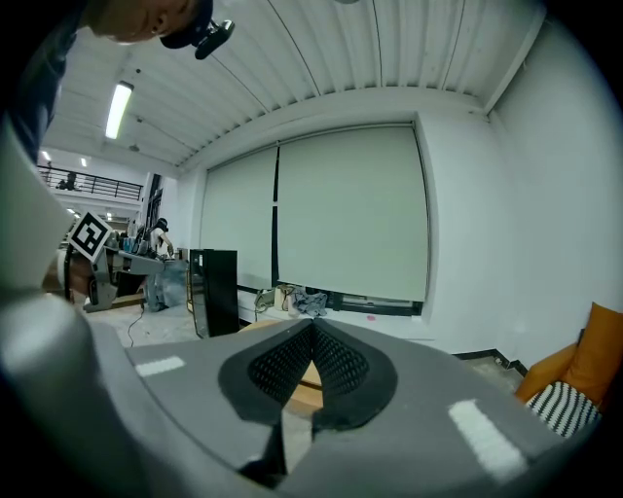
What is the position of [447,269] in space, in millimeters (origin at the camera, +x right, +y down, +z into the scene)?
(1110, 209, 956)

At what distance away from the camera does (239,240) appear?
2.007 metres

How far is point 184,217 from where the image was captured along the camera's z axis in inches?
90.87

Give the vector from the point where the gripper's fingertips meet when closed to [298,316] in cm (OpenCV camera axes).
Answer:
(-15.3, 69.3, 131.5)

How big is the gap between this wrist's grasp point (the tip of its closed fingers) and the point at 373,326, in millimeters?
1441

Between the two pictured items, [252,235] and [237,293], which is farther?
[252,235]

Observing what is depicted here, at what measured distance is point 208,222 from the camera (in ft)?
7.567

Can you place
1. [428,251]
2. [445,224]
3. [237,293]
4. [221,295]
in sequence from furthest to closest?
[237,293] → [221,295] → [428,251] → [445,224]

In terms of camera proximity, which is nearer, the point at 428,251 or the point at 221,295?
the point at 428,251

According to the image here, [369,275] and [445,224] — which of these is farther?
[369,275]

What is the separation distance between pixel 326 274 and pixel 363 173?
1.146 meters

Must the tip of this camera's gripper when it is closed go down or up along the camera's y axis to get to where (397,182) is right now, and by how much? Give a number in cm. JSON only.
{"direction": "up", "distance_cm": 66.7}

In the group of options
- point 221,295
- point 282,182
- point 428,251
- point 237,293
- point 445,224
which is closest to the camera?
point 445,224

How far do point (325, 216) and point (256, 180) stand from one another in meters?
1.174

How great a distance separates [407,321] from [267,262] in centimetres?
175.7

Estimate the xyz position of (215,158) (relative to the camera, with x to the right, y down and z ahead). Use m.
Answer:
(-1.695, -1.503, 2.022)

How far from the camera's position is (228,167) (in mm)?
2144

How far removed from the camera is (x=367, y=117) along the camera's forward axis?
1.229 metres

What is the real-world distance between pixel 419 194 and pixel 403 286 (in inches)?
35.25

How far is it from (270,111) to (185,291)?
3096 millimetres

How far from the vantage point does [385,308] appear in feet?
4.779

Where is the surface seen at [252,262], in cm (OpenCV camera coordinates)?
(-84.8, 23.9, 192.8)

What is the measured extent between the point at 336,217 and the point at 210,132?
2438 millimetres

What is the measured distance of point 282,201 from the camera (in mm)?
1772

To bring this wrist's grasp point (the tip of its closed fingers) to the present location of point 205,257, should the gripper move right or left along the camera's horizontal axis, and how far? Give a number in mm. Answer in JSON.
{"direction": "left", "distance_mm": 1008}

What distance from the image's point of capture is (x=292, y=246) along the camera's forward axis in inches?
68.55

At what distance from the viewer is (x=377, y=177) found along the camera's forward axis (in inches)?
52.30
